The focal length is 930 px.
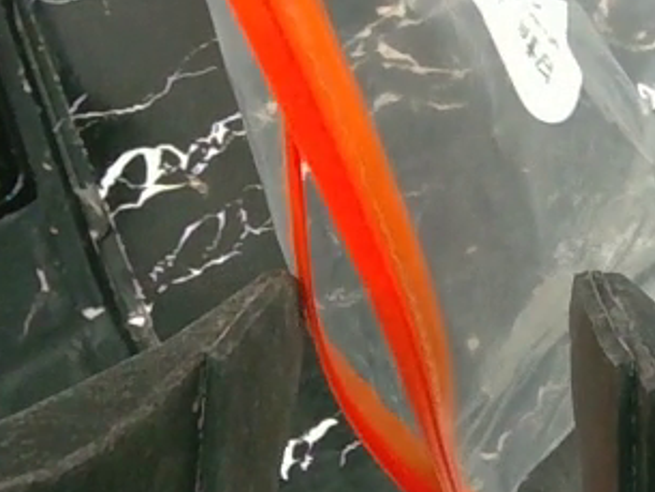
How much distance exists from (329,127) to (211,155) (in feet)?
0.97

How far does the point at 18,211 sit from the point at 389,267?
330 mm

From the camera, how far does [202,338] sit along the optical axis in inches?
4.57

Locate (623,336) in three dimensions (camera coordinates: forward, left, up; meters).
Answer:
(0.108, -0.035, -0.011)

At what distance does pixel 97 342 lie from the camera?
1.191ft

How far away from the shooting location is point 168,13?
0.42m

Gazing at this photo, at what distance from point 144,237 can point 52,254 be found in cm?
4.0

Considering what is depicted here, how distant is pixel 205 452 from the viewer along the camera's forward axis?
0.10 m

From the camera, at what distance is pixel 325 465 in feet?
1.03

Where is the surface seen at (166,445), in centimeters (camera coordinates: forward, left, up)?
(8.9, 1.4, -1.8)

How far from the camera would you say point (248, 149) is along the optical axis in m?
0.38

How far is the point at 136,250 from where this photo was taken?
0.37m

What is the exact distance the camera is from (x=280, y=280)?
0.14m

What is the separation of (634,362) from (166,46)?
1.127 ft

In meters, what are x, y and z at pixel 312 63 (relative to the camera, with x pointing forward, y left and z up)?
(0.084, 0.001, 0.016)

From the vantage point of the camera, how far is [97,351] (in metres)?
0.36
